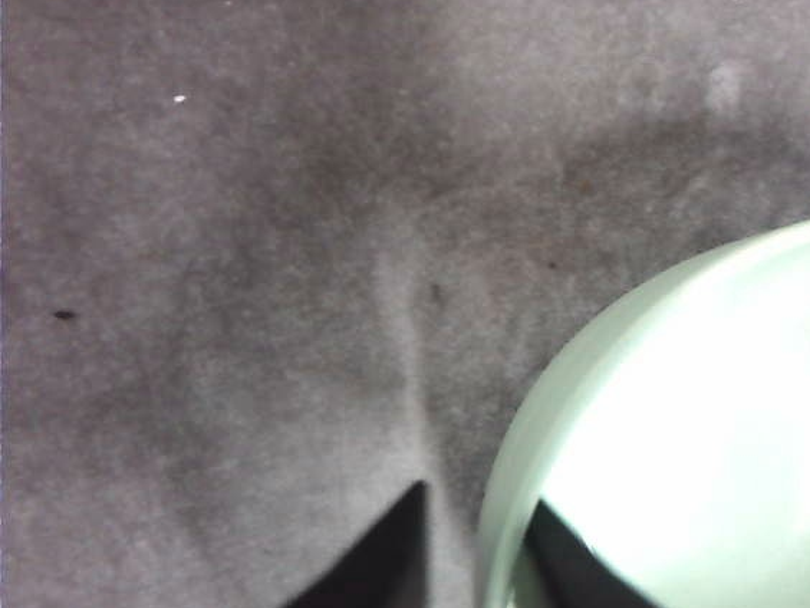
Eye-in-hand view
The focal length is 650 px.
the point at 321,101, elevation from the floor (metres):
0.00
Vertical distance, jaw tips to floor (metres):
0.03
